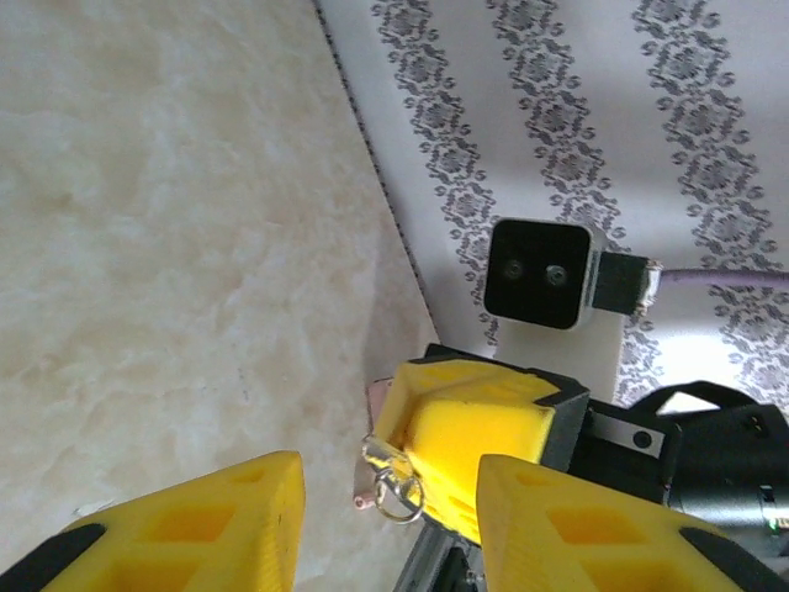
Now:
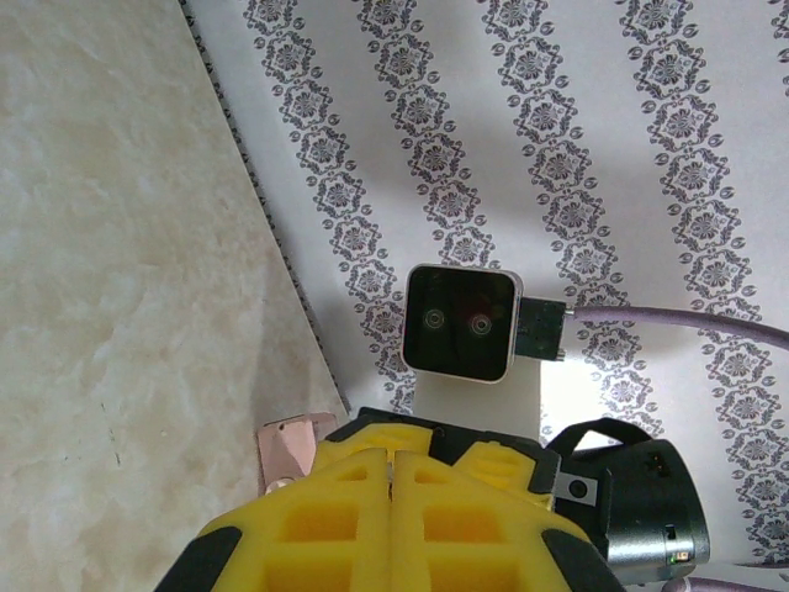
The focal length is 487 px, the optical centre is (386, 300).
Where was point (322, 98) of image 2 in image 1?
[438, 61]
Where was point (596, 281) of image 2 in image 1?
[741, 251]
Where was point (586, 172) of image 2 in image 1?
[736, 124]
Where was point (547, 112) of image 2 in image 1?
[691, 58]
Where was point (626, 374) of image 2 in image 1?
[776, 358]
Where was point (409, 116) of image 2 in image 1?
[529, 74]
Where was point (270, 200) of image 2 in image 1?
[384, 168]
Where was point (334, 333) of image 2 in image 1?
[444, 301]
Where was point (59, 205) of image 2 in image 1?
[200, 164]
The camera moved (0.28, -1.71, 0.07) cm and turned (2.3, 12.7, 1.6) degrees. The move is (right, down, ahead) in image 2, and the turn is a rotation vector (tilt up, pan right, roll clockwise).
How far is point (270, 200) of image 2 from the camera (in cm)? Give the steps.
Match in image 1: (384, 168)
Lens distortion: small
Without the rotation = (384, 168) rotated by (-2.3, -12.7, -1.6) degrees = (271, 187)
Parallax in y = 187 - 200 = -13 px
Pixels from centre = 187 - 300 = -113 px
Depth = (focal length * move down - pixels from centre * move ahead) / parallax = (487 * (-1.71) - (-113) * 0.07) / (-13) = (-832.77 - (-7.91)) / (-13) = -824.86 / (-13) = 63.5 cm
